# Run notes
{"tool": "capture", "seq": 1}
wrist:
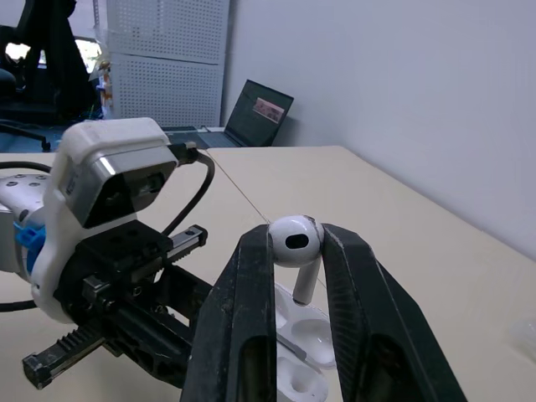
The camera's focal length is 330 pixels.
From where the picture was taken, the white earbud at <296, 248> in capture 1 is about 0.095 m away.
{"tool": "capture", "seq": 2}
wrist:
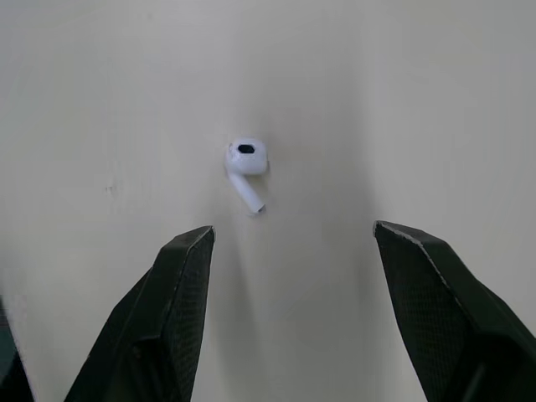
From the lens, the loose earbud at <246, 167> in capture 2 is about 0.124 m away.
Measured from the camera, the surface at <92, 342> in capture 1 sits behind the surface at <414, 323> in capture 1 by 0.090 m.
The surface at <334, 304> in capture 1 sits 0.079 m from the camera.
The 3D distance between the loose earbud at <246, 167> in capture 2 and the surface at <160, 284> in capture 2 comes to 0.066 m.
